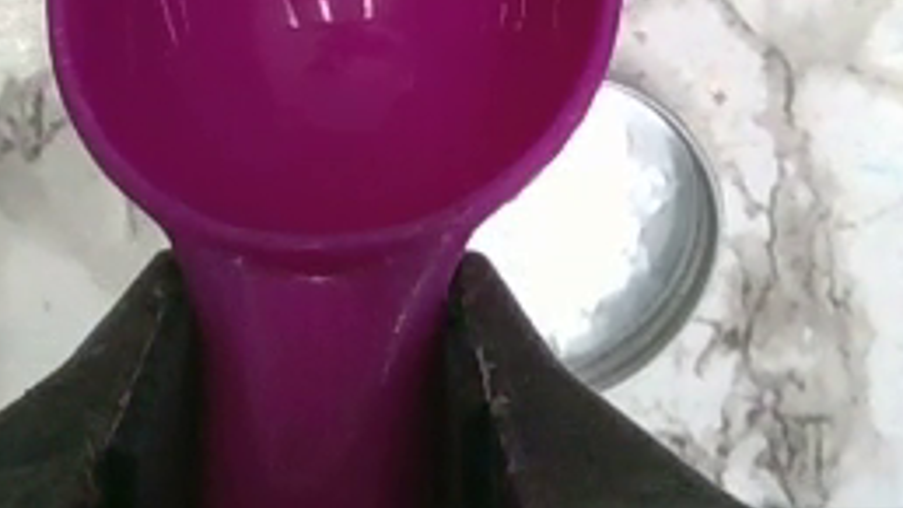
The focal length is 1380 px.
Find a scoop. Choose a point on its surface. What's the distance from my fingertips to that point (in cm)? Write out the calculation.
Where the fingertips would meet: pixel (341, 278), depth ≈ 14.9 cm
Scoop: pixel (334, 15), depth ≈ 15.6 cm
Forward = object depth - fingertip depth = 15.6 - 14.9 = 0.7 cm
Right of the fingertips ≈ -0.1 cm
Down from the fingertips ≈ -2.9 cm
Distance = √(forward² + right² + down²) = √(0.7² + (-0.1)² + (-2.9)²) = 3.0 cm
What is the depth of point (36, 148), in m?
0.287
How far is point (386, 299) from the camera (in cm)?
12.3
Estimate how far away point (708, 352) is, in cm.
32.3
